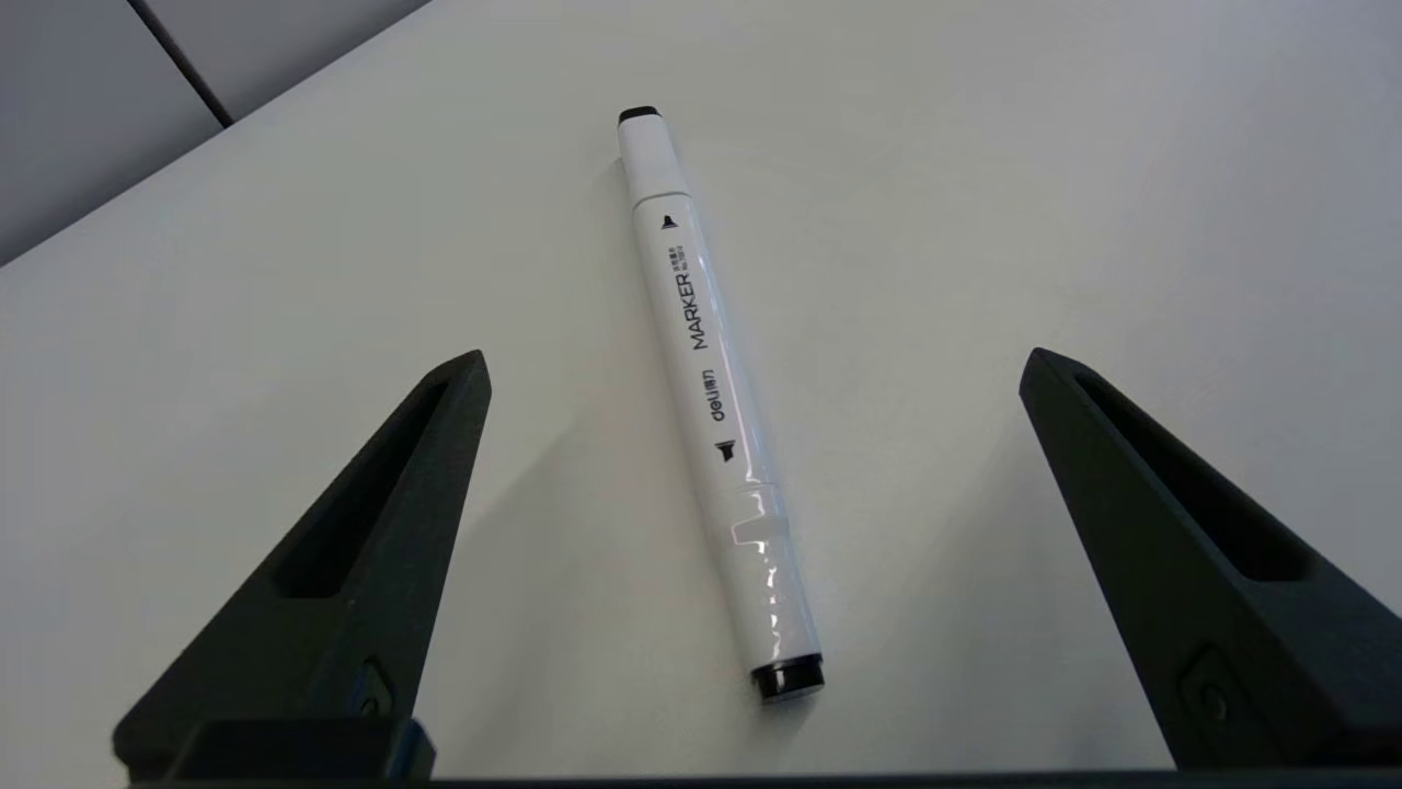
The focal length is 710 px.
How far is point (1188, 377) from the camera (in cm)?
15.8
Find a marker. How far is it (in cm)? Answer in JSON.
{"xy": [732, 472], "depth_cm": 14.0}
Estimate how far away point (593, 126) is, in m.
0.213
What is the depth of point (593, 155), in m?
0.206
